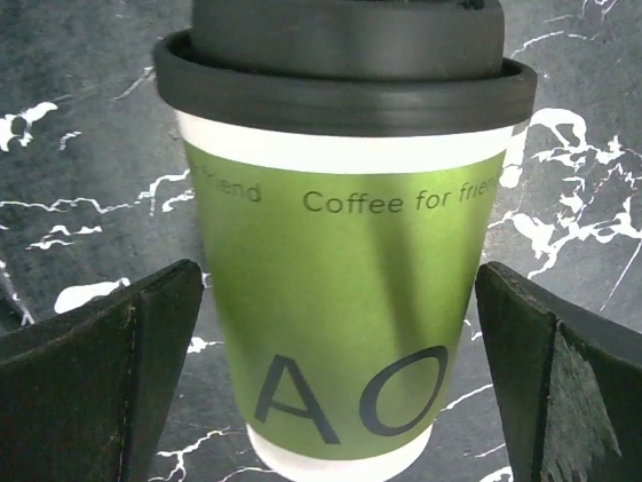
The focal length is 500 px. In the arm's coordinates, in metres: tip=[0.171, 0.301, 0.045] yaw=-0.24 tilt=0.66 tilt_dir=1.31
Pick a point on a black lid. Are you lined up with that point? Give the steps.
Black lid: pixel (405, 30)
Spot straight below the gripper: (335, 271)
Error right in the picture ≈ 0.014 m
Error up in the picture ≈ 0.060 m
Picture right, in the arm's axes = (cos(yaw), sin(yaw)) = (cos(-0.24), sin(-0.24)) = (0.971, -0.238)
Picture up, in the arm's axes = (-sin(yaw), cos(yaw)) = (0.238, 0.971)
Move = error right × picture right + error up × picture up = 0.014 × (0.971, -0.238) + 0.060 × (0.238, 0.971) = (0.028, 0.055) m
Goal = tip + move = (0.171, 0.301) + (0.028, 0.055) = (0.199, 0.356) m
Length of the move = √(0.028² + 0.055²) = 0.062 m
Lined up (within 0.02 m)? 0.062 ≥ 0.02, so no
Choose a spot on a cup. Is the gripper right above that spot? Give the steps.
Cup: pixel (348, 95)
Spot straight below the gripper: (335, 271)
Error right in the picture ≈ 0.004 m
Error up in the picture ≈ 0.049 m
Picture right, in the arm's axes = (cos(yaw), sin(yaw)) = (cos(-0.24), sin(-0.24)) = (0.971, -0.238)
Picture up, in the arm's axes = (-sin(yaw), cos(yaw)) = (0.238, 0.971)
Move = error right × picture right + error up × picture up = 0.004 × (0.971, -0.238) + 0.049 × (0.238, 0.971) = (0.016, 0.047) m
Goal = tip + move = (0.171, 0.301) + (0.016, 0.047) = (0.187, 0.348) m
Length of the move = √(0.016² + 0.047²) = 0.050 m
Lined up (within 0.02 m)? 0.050 ≥ 0.02, so no
